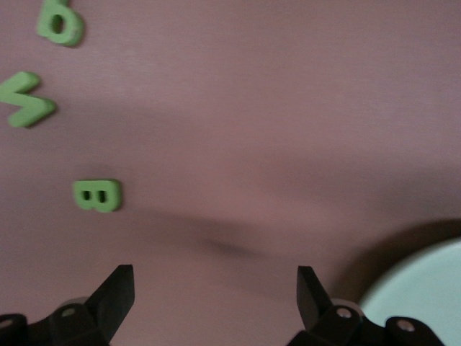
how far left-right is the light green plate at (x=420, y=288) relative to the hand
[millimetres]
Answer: 150 millimetres to the right
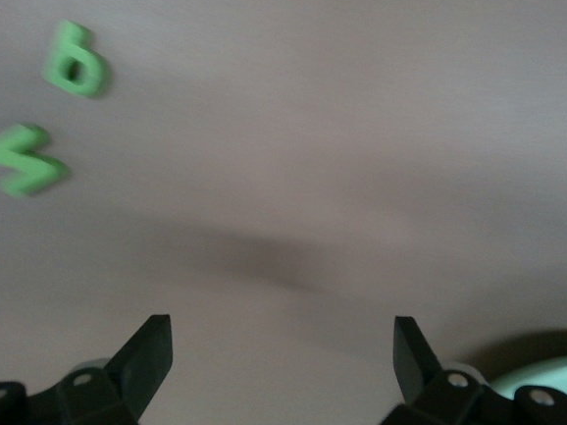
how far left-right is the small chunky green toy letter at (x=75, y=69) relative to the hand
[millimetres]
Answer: 110 millimetres to the left
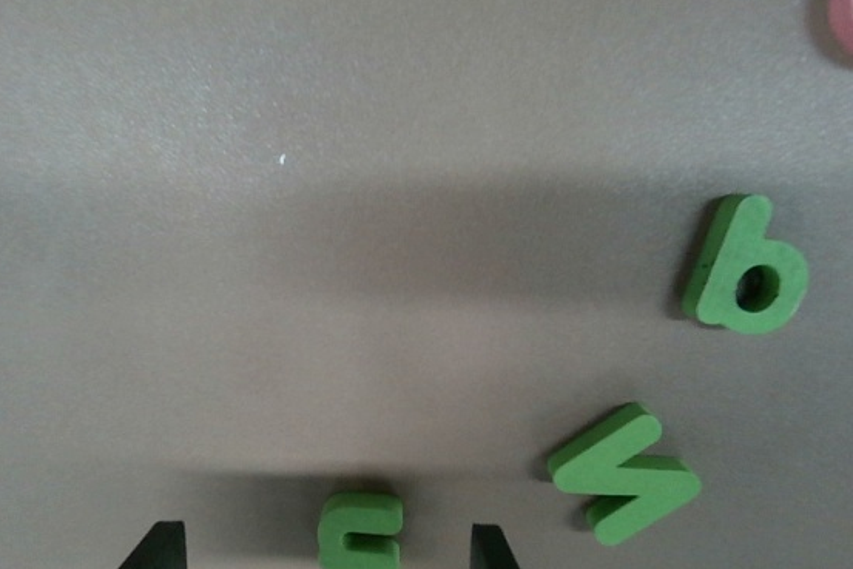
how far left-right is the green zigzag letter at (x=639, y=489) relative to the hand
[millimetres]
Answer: 86 millimetres to the right
